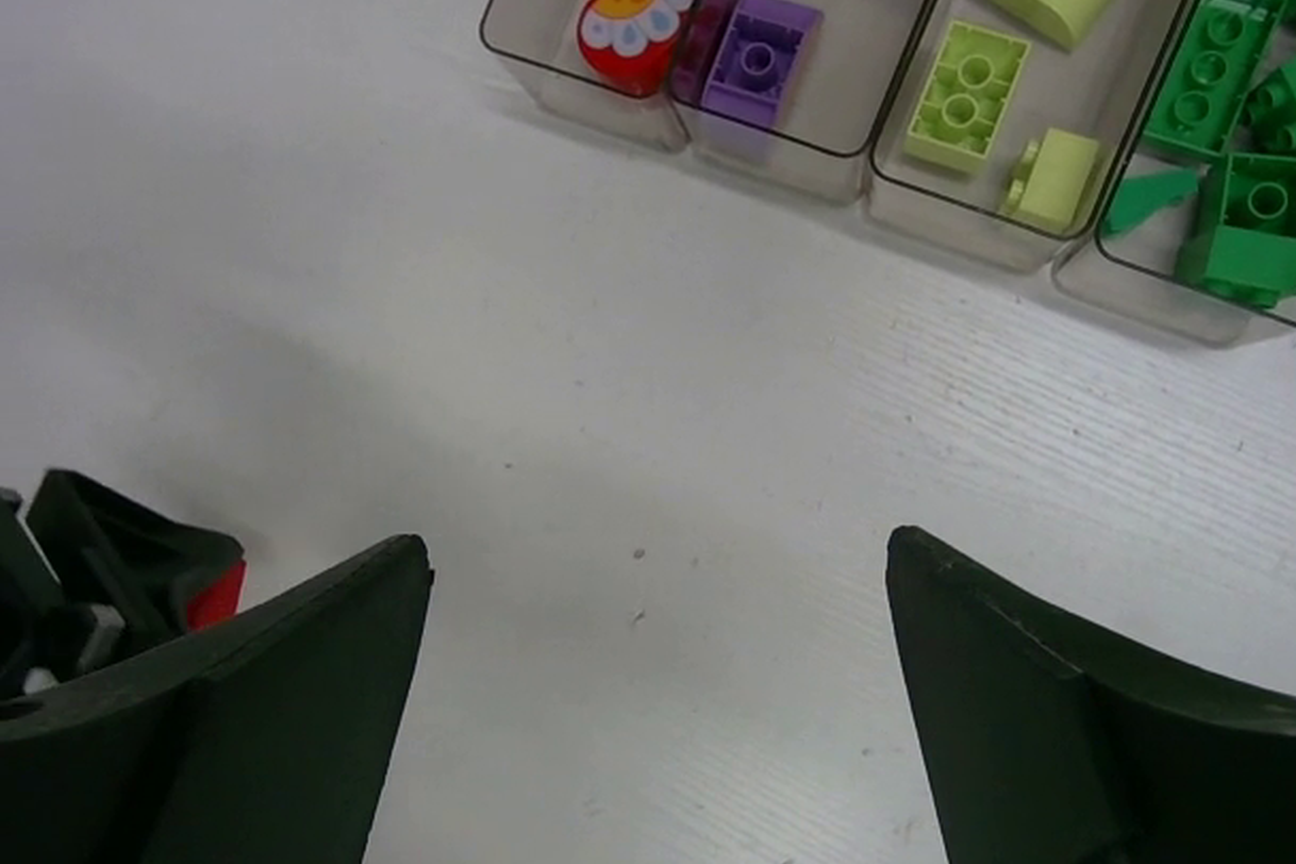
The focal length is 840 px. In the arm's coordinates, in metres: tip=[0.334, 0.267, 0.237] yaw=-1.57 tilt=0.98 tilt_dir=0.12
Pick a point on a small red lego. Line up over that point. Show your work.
Small red lego: at (630, 24)
Going straight down, the gripper lands at: (764, 530)
Gap right in the picture ≈ -0.045 m
Gap up in the picture ≈ 0.202 m
Picture right, in the arm's axes = (cos(yaw), sin(yaw)) = (cos(-1.57), sin(-1.57)) = (0.001, -1.000)
Picture up, in the arm's axes = (-sin(yaw), cos(yaw)) = (1.000, 0.001)
Move = gap right * picture right + gap up * picture up = -0.045 * (0.001, -1.000) + 0.202 * (1.000, 0.001) = (0.202, 0.045) m
Target = tip + move = (0.334, 0.267) + (0.202, 0.045) = (0.536, 0.312) m
Length of the move = sqrt(0.202^2 + 0.045^2) = 0.207 m
Lined up before the move (within 0.02 m)? 0.207 >= 0.02, so no
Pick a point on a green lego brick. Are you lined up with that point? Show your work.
Green lego brick: at (975, 71)
Going straight down, the gripper lands at: (764, 530)
Gap right in the picture ≈ 0.088 m
Gap up in the picture ≈ 0.177 m
Picture right, in the arm's axes = (cos(yaw), sin(yaw)) = (cos(-1.57), sin(-1.57)) = (0.001, -1.000)
Picture up, in the arm's axes = (-sin(yaw), cos(yaw)) = (1.000, 0.001)
Move = gap right * picture right + gap up * picture up = 0.088 * (0.001, -1.000) + 0.177 * (1.000, 0.001) = (0.177, -0.088) m
Target = tip + move = (0.334, 0.267) + (0.177, -0.088) = (0.511, 0.179) m
Length of the move = sqrt(0.177^2 + (-0.088)^2) = 0.198 m
Lined up (within 0.02 m)? 0.198 >= 0.02, so no
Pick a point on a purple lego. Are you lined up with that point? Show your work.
Purple lego: at (769, 35)
Going straight down, the gripper lands at: (764, 530)
Gap right in the picture ≈ 0.009 m
Gap up in the picture ≈ 0.199 m
Picture right, in the arm's axes = (cos(yaw), sin(yaw)) = (cos(-1.57), sin(-1.57)) = (0.001, -1.000)
Picture up, in the arm's axes = (-sin(yaw), cos(yaw)) = (1.000, 0.001)
Move = gap right * picture right + gap up * picture up = 0.009 * (0.001, -1.000) + 0.199 * (1.000, 0.001) = (0.199, -0.009) m
Target = tip + move = (0.334, 0.267) + (0.199, -0.009) = (0.533, 0.258) m
Length of the move = sqrt(0.199^2 + (-0.009)^2) = 0.199 m
Lined up (within 0.02 m)? 0.199 >= 0.02, so no
